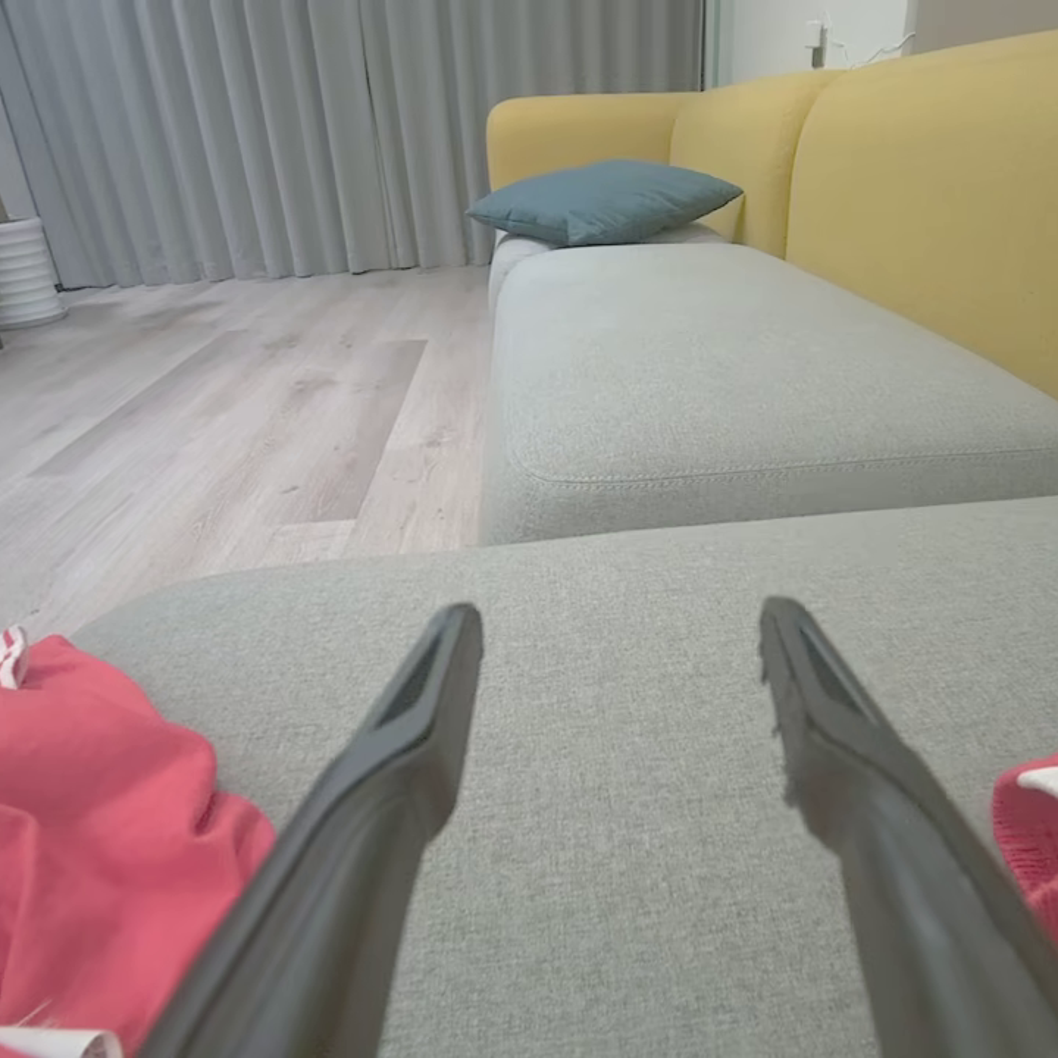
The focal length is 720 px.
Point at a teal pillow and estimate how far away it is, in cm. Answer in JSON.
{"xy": [620, 200], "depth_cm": 153.8}
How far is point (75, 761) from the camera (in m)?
0.21
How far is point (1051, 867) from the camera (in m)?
0.20
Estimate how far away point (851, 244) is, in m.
1.20
